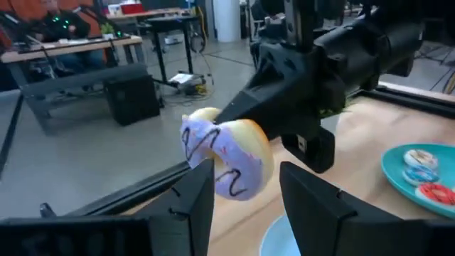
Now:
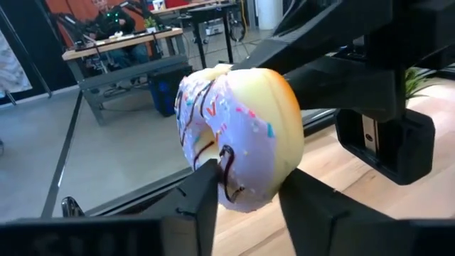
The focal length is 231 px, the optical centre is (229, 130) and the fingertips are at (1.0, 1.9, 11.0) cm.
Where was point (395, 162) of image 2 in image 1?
[314, 159]
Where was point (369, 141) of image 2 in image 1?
[301, 146]
